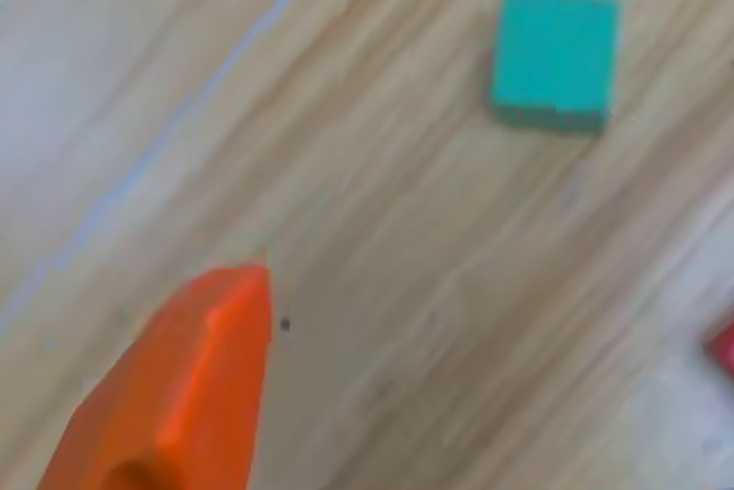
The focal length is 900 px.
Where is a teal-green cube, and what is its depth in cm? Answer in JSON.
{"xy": [557, 37], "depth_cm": 30.7}
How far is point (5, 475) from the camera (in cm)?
36.1
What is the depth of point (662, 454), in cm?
33.2
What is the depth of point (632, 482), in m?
0.33
